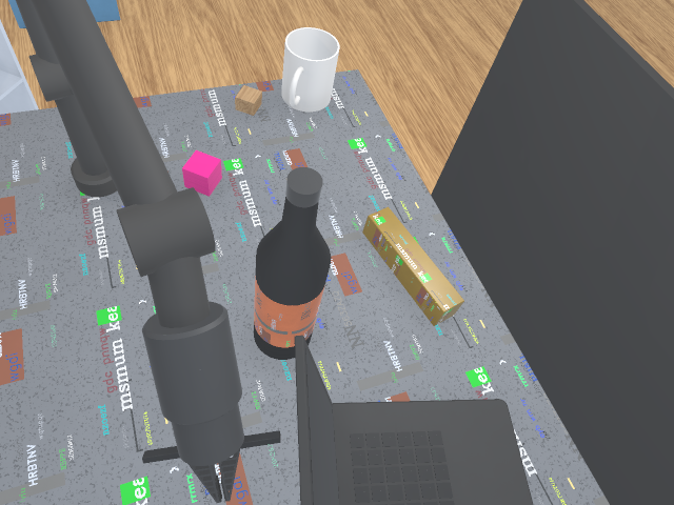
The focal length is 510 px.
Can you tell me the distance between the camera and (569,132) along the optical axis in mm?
982

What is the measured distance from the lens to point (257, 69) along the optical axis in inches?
84.77

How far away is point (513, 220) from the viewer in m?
1.189

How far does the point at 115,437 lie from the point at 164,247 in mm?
327

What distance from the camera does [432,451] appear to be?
1.971ft

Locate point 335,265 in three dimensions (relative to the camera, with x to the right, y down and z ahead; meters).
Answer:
(-0.002, 0.019, 0.738)

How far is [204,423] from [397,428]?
286 millimetres

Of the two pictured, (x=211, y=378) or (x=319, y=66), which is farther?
(x=319, y=66)

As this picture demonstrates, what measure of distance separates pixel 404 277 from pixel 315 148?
0.284 metres

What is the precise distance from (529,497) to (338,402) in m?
0.240

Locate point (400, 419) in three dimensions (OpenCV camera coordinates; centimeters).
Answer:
(7.7, 20.1, 61.7)

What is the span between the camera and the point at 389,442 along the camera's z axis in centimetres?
59.9

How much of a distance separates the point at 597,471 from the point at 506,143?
737 mm

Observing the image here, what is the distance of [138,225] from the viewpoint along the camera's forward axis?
1.137 feet

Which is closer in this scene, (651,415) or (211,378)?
(211,378)

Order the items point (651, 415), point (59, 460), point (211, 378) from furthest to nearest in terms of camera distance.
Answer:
point (651, 415)
point (59, 460)
point (211, 378)

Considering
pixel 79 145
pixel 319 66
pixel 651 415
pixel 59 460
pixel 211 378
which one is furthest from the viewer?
pixel 651 415

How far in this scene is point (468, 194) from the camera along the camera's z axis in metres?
1.334

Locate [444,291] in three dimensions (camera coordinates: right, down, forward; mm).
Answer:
(144, 53, 688)

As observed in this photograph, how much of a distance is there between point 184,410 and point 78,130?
440mm

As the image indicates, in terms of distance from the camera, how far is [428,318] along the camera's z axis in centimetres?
71.1

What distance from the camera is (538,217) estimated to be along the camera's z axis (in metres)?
1.110
